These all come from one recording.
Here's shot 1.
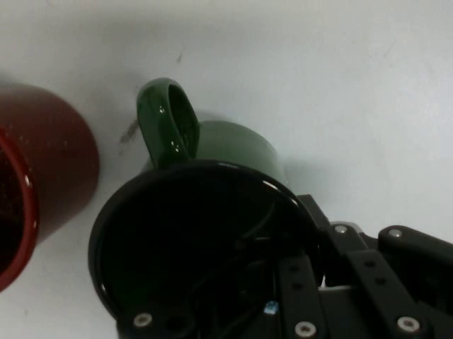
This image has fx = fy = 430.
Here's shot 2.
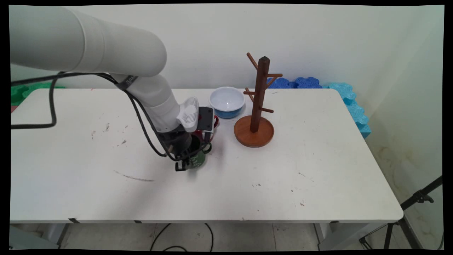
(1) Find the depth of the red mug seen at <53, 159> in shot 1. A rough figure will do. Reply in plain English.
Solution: The red mug seen at <53, 159> in shot 1 sits 0.20 m from the camera.
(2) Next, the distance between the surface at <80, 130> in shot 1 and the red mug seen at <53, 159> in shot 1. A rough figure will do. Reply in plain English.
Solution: The distance of the surface at <80, 130> in shot 1 from the red mug seen at <53, 159> in shot 1 is about 0.05 m.
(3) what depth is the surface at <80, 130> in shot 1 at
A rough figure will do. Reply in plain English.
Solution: In camera coordinates, the surface at <80, 130> in shot 1 has a depth of 0.24 m.
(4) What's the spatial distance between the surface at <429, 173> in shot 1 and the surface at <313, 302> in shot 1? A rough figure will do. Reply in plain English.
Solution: The distance from the surface at <429, 173> in shot 1 to the surface at <313, 302> in shot 1 is 0.18 m.
